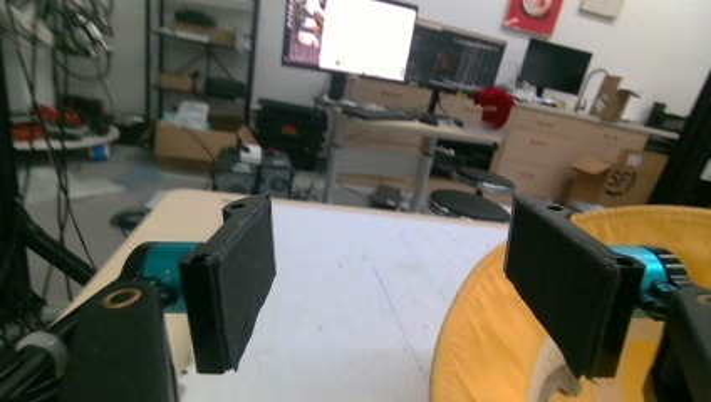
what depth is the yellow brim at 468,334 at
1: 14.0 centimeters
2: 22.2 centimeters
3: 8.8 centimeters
1
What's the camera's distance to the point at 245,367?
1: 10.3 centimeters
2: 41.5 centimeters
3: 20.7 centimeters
3
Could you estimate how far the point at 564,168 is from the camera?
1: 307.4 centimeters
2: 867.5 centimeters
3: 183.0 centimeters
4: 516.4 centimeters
1
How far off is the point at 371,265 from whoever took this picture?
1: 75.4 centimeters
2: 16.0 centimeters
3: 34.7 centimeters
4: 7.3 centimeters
3
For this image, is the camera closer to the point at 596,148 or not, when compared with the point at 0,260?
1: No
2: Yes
1
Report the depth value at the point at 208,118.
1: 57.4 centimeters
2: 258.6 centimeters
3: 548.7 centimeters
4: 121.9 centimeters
2
